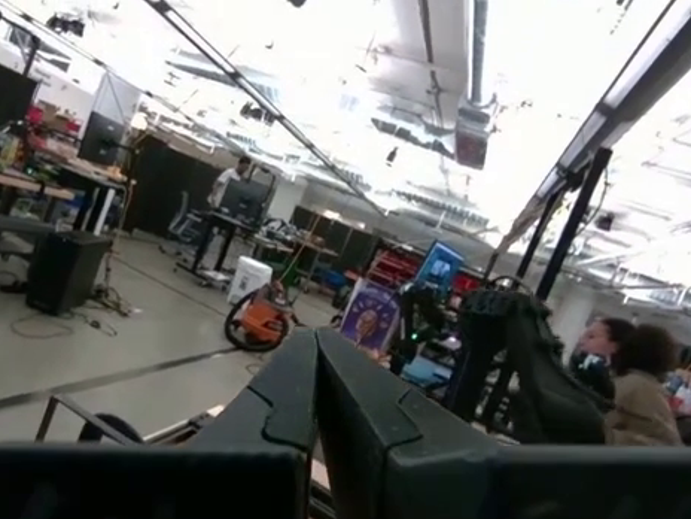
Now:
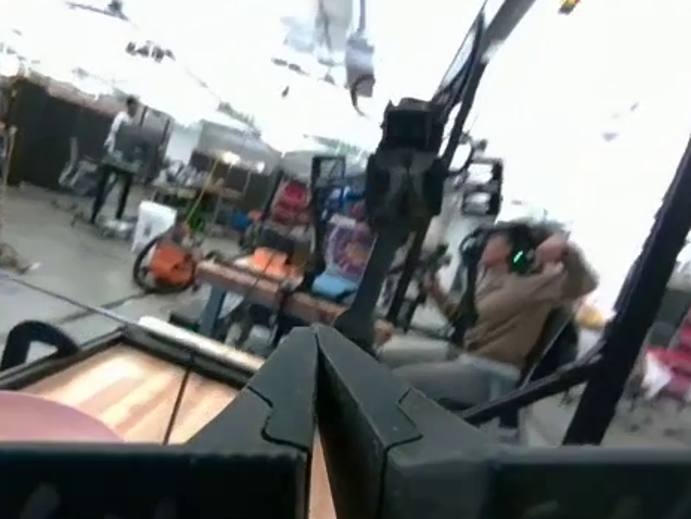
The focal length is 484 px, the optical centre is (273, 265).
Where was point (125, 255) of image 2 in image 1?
[220, 306]
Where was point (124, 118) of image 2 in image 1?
[233, 175]
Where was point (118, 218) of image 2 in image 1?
[217, 268]
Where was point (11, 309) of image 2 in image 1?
[109, 352]
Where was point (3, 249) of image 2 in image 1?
[110, 293]
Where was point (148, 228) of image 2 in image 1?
[244, 282]
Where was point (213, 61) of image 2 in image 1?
[321, 126]
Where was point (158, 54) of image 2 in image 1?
[270, 118]
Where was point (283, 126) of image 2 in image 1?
[388, 187]
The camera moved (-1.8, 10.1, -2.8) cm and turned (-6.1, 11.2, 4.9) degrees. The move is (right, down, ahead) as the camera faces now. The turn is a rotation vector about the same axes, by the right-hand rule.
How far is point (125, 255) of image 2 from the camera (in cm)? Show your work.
In image 1: (220, 306)
Lens distortion: small
With the camera's turn undone = (220, 306) rotated by (6.1, -11.2, -4.9) degrees = (123, 264)
Parallax in y = 264 - 255 = 9 px, too small to triangulate
Estimated depth ≈ 579.8 cm
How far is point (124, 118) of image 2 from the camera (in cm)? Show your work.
In image 1: (233, 175)
Lens distortion: small
With the camera's turn undone = (233, 175) rotated by (6.1, -11.2, -4.9) degrees = (122, 124)
Parallax in y = 124 - 118 = 6 px, too small to triangulate
Estimated depth ≈ 589.1 cm
